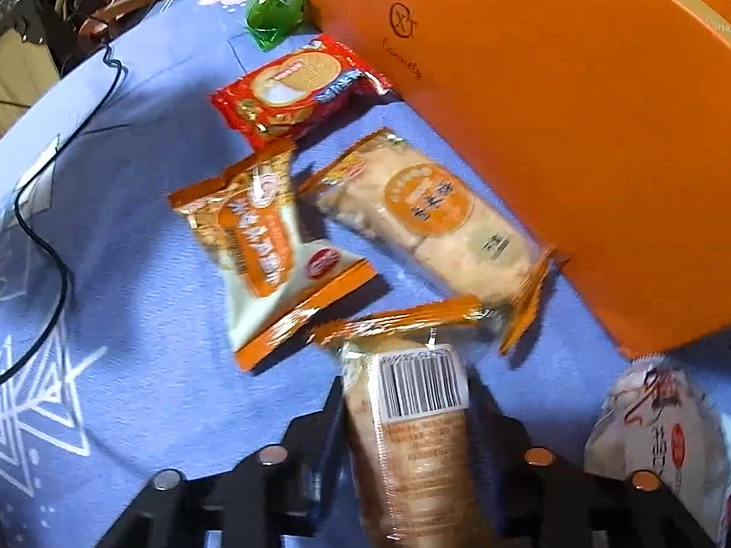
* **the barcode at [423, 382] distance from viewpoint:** 107 millimetres
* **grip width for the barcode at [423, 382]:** 27 millimetres
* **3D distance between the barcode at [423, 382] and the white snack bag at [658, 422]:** 76 millimetres
